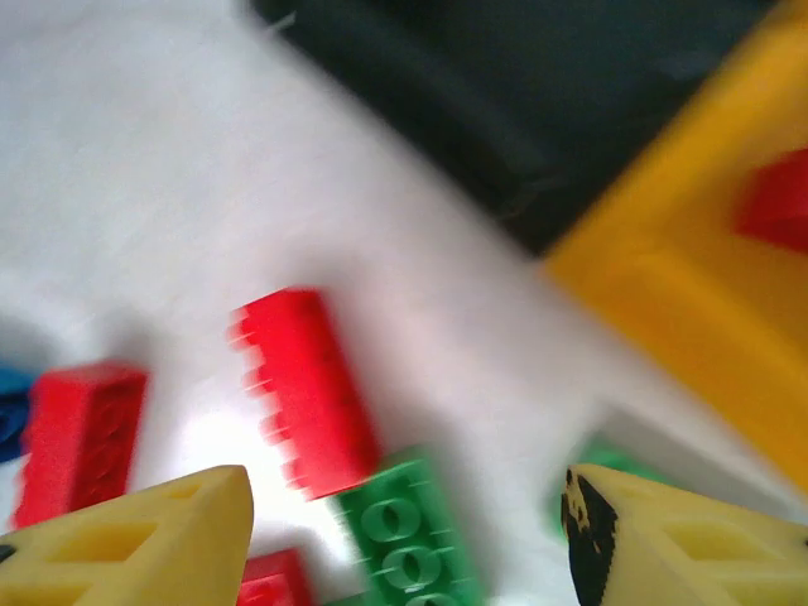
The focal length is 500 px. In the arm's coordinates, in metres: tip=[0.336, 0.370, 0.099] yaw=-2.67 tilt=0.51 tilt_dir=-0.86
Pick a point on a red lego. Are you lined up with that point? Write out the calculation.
Red lego: at (321, 415)
Where the gripper would land: (436, 413)
Gap right in the picture ≈ -0.033 m
Gap up in the picture ≈ 0.004 m
Picture right, in the arm's axes = (cos(yaw), sin(yaw)) = (cos(-2.67), sin(-2.67)) = (-0.891, -0.454)
Picture up, in the arm's axes = (-sin(yaw), cos(yaw)) = (0.454, -0.891)
Move = gap right * picture right + gap up * picture up = -0.033 * (-0.891, -0.454) + 0.004 * (0.454, -0.891) = (0.031, 0.011) m
Target = tip + move = (0.336, 0.370) + (0.031, 0.011) = (0.367, 0.381) m
Length of the move = sqrt(0.031^2 + 0.011^2) = 0.033 m
Lined up (within 0.02 m)? 0.033 >= 0.02, so no
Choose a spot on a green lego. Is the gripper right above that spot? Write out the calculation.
Green lego: at (417, 562)
Where the gripper would land: (436, 413)
Gap right in the picture ≈ -0.006 m
Gap up in the picture ≈ -0.045 m
Picture right, in the arm's axes = (cos(yaw), sin(yaw)) = (cos(-2.67), sin(-2.67)) = (-0.891, -0.454)
Picture up, in the arm's axes = (-sin(yaw), cos(yaw)) = (0.454, -0.891)
Move = gap right * picture right + gap up * picture up = -0.006 * (-0.891, -0.454) + (-0.045) * (0.454, -0.891) = (-0.015, 0.043) m
Target = tip + move = (0.336, 0.370) + (-0.015, 0.043) = (0.321, 0.413) m
Length of the move = sqrt((-0.015)^2 + 0.043^2) = 0.046 m
Lined up (within 0.02 m)? 0.046 >= 0.02, so no
